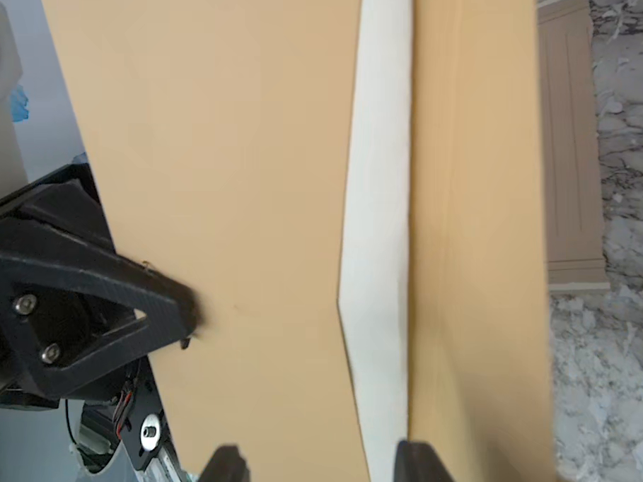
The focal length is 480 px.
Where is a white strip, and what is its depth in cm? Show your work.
Pixel: (373, 266)
Edges: (345, 193), (409, 194)
Apparent span = √((409 - 345)² + (194 - 193)²) = 64 px
Physical span ≈ 1.5 cm
Depth = focal length · physical span / apparent span = 480 · 1.5 / 64 = 11.2 cm
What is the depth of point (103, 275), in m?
0.149
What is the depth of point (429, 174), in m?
0.101
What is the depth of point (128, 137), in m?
0.135
